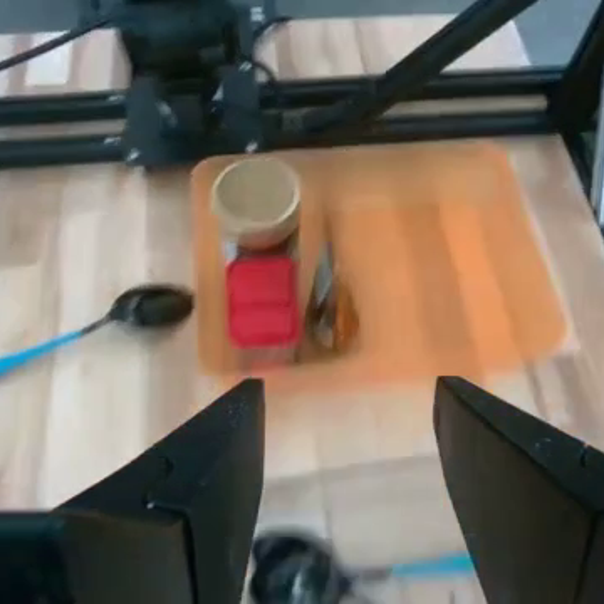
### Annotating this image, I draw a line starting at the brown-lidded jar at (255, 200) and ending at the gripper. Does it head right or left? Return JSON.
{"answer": "right"}

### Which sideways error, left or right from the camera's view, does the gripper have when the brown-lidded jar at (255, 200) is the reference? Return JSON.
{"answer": "right"}

